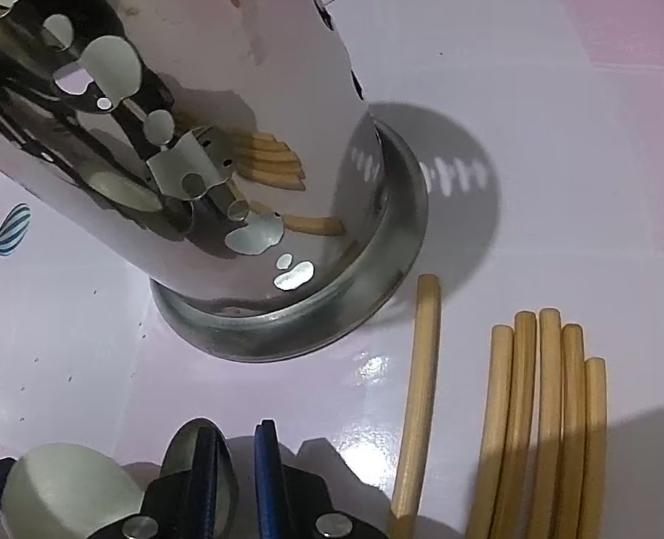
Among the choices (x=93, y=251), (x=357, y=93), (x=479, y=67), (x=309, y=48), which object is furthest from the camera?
(x=93, y=251)

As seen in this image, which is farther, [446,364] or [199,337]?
[199,337]

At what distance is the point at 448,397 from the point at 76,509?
0.402 ft

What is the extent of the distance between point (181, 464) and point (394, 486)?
0.065m

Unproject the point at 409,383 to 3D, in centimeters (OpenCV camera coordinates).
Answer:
(2.5, 3.5, 13.9)

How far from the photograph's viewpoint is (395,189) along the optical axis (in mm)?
165

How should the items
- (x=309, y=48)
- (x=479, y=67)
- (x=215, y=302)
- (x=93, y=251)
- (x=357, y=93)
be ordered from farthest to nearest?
(x=93, y=251) > (x=479, y=67) > (x=215, y=302) > (x=357, y=93) > (x=309, y=48)

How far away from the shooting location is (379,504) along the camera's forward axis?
12.5 cm

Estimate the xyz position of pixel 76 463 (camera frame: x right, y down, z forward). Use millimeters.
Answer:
(-81, 63, 121)

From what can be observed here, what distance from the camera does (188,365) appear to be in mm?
167

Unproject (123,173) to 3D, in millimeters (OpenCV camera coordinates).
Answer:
(-43, -22, 89)

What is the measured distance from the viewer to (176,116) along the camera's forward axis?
8.3cm

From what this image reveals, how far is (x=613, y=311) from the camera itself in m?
0.129

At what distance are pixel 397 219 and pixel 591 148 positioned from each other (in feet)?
0.288

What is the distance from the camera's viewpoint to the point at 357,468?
132 millimetres

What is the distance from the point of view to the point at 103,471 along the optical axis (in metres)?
0.124

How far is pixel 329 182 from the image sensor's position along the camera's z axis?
12.7cm

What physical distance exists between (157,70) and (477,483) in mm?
129

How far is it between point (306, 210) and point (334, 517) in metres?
0.079

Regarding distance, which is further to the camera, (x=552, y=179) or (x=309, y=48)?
(x=552, y=179)

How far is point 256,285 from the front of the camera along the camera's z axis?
0.458 ft

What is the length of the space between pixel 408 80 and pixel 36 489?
0.732 feet

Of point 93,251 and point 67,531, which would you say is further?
point 93,251
